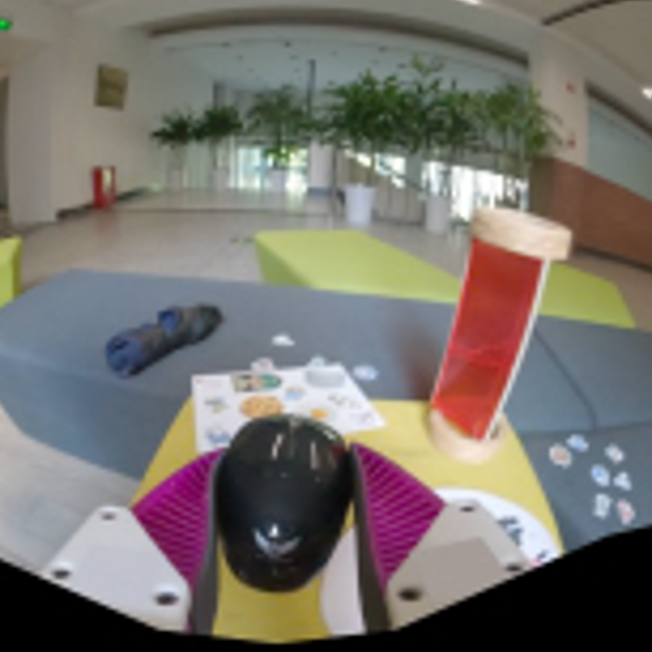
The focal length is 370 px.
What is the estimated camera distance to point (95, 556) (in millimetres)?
66

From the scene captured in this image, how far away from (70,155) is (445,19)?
17.571 ft

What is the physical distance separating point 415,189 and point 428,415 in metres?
4.659

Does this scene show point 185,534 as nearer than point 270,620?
Yes

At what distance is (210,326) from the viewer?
2.150 feet

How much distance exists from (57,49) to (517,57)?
6.550 meters

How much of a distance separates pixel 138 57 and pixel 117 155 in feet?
5.811

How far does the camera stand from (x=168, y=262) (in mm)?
2436

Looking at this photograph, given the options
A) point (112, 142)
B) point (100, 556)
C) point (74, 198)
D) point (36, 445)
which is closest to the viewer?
point (100, 556)

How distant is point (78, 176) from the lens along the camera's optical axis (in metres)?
3.873

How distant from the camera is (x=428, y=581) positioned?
0.067 metres

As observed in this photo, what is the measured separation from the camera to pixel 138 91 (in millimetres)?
4542

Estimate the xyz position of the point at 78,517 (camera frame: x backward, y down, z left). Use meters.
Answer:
(-0.600, 0.437, 0.521)

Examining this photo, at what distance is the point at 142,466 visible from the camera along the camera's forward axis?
67.7cm

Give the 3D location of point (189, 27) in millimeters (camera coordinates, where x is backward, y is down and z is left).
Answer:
(-4179, -4739, 1992)

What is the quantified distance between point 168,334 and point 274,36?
5.852m

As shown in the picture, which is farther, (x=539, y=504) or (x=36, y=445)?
(x=36, y=445)

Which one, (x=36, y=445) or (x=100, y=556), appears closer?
(x=100, y=556)

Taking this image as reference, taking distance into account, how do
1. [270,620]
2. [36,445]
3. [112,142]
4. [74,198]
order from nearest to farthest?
1. [270,620]
2. [36,445]
3. [74,198]
4. [112,142]

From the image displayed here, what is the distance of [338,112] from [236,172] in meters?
2.891

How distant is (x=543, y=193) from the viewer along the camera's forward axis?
394.8 centimetres

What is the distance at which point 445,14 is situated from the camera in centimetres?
335.8

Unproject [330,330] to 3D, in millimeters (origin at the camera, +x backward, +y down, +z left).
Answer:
(-720, 8, -9)
